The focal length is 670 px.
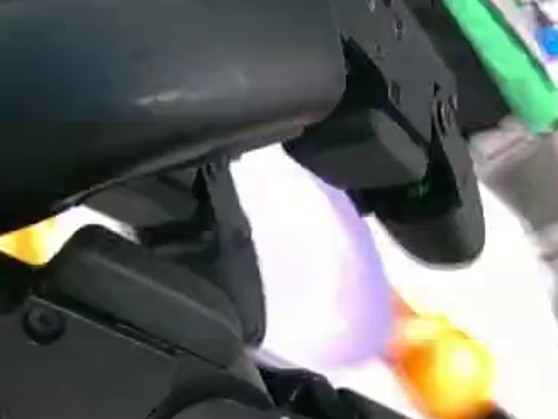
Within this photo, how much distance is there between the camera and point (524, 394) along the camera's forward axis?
23.57 inches

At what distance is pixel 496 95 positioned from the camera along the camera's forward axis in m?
0.979

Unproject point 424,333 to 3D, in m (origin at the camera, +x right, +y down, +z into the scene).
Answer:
(0.102, 0.087, 0.455)

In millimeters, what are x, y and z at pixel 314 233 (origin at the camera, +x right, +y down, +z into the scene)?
(24, 16, 447)

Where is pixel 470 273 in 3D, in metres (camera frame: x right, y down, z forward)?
(0.194, 0.065, 0.659)

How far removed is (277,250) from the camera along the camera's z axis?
1.365 ft

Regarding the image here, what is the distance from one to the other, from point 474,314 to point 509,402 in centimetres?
9.0

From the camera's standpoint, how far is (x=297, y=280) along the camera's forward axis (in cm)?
41.1

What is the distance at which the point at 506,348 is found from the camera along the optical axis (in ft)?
2.045

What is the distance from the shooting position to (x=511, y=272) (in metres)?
0.765

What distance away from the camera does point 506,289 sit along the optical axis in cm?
71.8

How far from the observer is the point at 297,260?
0.423 m

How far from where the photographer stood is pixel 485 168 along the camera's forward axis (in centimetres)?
106.2
